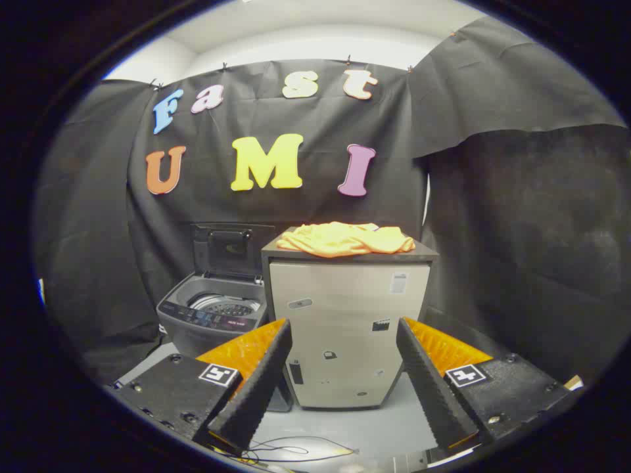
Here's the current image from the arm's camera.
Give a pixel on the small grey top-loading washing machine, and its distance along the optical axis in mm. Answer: (211, 315), 504 millimeters
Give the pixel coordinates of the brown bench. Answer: I can't spot any brown bench.
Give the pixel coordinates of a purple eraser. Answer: I can't see the purple eraser here.
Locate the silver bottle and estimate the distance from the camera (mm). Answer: There isn't a silver bottle in this view.
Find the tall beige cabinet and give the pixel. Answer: (346, 328)
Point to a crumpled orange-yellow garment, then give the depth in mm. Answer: (346, 238), 428 millimeters
